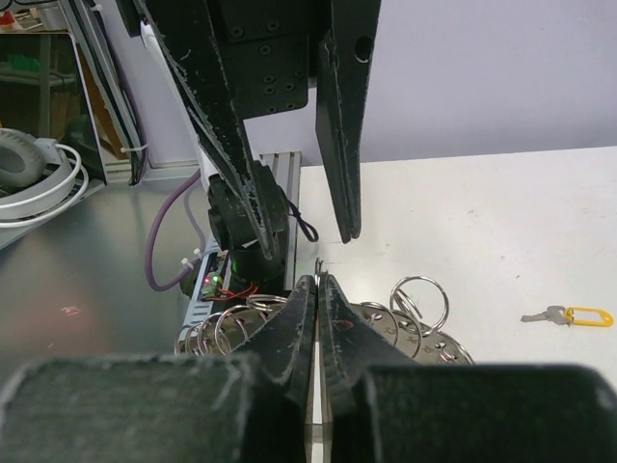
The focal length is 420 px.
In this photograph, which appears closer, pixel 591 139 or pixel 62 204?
pixel 62 204

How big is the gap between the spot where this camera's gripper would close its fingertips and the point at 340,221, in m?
0.05

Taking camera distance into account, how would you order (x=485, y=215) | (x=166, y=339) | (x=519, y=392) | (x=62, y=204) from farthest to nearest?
1. (x=62, y=204)
2. (x=485, y=215)
3. (x=166, y=339)
4. (x=519, y=392)

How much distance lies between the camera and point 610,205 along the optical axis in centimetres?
57.3

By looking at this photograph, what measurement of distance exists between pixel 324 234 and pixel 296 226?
0.144 ft

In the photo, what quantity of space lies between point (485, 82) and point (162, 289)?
0.60 m

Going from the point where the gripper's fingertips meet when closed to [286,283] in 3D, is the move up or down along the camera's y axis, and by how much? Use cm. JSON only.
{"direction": "down", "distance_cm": 4.6}

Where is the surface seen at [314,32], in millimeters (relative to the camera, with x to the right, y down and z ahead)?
(3, -84, 175)

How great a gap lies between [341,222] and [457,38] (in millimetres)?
593

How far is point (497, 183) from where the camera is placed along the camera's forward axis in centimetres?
64.0

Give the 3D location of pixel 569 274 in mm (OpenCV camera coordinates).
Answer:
(313, 51, 485)

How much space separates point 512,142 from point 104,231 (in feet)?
2.33

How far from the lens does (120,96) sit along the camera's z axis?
0.69 m

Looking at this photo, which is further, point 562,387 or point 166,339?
point 166,339

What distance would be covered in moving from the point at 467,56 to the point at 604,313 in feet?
1.44

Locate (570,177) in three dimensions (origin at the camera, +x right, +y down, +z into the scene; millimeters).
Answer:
(411, -86, 637)

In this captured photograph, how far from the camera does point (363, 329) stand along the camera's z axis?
9.3cm

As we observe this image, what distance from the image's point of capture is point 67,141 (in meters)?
0.73

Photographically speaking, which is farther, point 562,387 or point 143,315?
point 143,315

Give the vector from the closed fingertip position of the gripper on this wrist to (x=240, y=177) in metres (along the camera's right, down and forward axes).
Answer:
(-0.031, -0.041, 0.021)

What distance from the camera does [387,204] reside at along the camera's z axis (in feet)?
2.07

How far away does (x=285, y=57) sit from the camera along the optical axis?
18.7 cm

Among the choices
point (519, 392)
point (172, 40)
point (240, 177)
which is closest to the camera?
point (519, 392)

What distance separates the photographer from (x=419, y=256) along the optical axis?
0.54 m

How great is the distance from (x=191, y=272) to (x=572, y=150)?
0.65 meters

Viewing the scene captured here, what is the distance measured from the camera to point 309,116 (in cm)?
73.6

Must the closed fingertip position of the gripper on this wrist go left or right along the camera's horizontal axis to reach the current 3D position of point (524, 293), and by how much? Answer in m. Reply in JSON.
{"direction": "right", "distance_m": 0.246}
